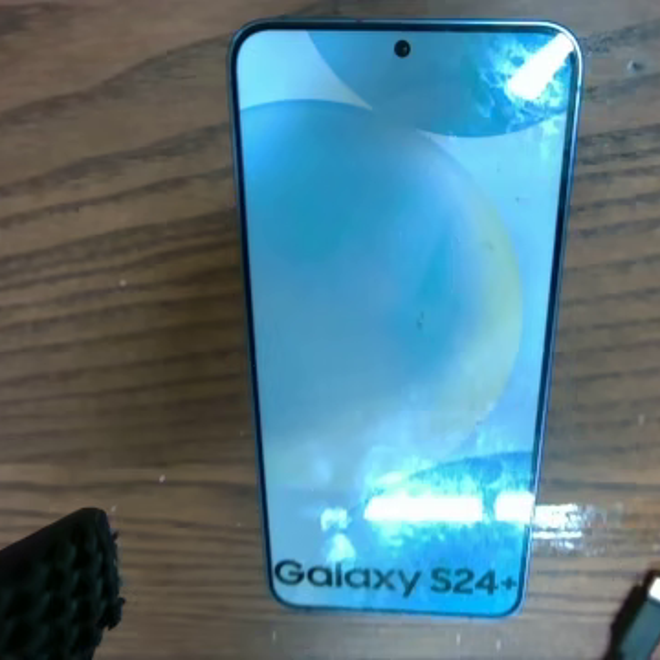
> What is the two-direction offset between the gripper axis and the phone seen at (404, 118)? No need to be exact.
Approximately 1mm right and 57mm up.
> Quick check: fingertips to the phone seen at (404, 118), along the approach axis, how far? No need to be exact.
I'd say 65mm.
